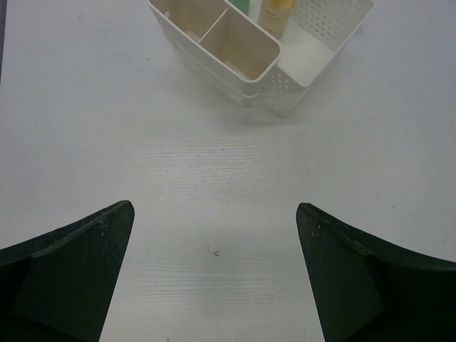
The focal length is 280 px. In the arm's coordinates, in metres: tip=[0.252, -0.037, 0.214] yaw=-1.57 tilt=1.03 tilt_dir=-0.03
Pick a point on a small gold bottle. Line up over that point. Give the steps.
Small gold bottle: at (269, 21)
Where the gripper would land: (215, 212)
Gap right in the image ≈ 0.063 m
Gap up in the image ≈ 0.221 m
Image right, in the arm's axes = (cos(yaw), sin(yaw)) = (cos(-1.57), sin(-1.57)) = (0.001, -1.000)
Image up, in the arm's axes = (-sin(yaw), cos(yaw)) = (1.000, 0.001)
Move = gap right × image right + gap up × image up = 0.063 × (0.001, -1.000) + 0.221 × (1.000, 0.001) = (0.221, -0.063) m
New position = tip + move = (0.252, -0.037) + (0.221, -0.063) = (0.473, -0.100) m
Length of the move = √(0.221² + (-0.063)²) = 0.230 m
Lined up already (within 0.02 m)? 0.230 ≥ 0.02, so no
